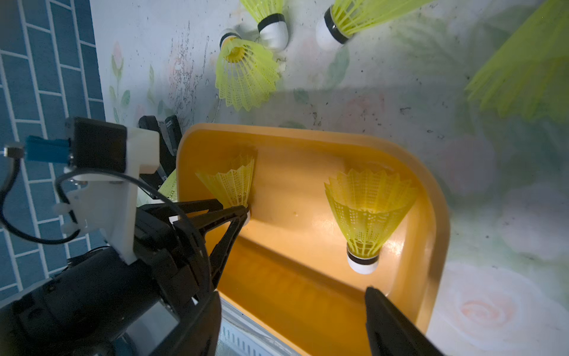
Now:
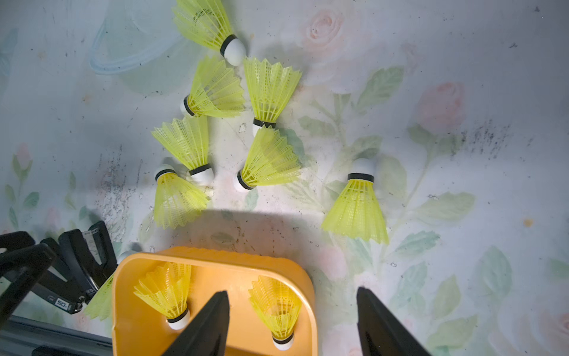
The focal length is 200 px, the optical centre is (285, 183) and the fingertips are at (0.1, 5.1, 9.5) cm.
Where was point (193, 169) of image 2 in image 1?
[263, 18]
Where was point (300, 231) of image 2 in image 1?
[413, 114]
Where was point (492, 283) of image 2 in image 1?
out of view
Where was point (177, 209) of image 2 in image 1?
[241, 89]
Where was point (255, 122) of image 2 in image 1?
out of view
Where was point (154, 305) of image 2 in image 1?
[214, 190]
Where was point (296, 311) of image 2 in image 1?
[397, 215]
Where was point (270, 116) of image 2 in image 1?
out of view
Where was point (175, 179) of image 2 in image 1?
[239, 43]
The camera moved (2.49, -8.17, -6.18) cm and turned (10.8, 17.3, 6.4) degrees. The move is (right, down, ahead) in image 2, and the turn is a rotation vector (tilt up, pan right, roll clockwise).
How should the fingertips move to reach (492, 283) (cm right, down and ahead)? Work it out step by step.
Same point in image 1: out of view, so can't triangulate
Depth by eye: about 19.8 cm
Right of the camera: about 20.5 cm
Down from the camera: about 9.3 cm
From the fingertips = (right, down, depth) - fingertips = (20.5, 9.3, 19.8) - (0.1, 5.1, 9.5) = (20.4, 4.2, 10.3) cm
Is that point where the fingertips would close? no
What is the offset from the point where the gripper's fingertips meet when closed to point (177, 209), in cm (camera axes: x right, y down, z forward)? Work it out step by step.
Same point in image 1: (241, 89)
Lens distortion: small, but non-square pixels can throw off triangulation
Depth by eye: about 26.3 cm
Right of the camera: about -14.3 cm
Down from the camera: about 3.3 cm
From the fingertips = (right, down, depth) - fingertips = (-14.3, 3.3, 26.3) - (0.1, 5.1, 9.5) = (-14.4, -1.8, 16.8) cm
Is that point where the fingertips would close? no
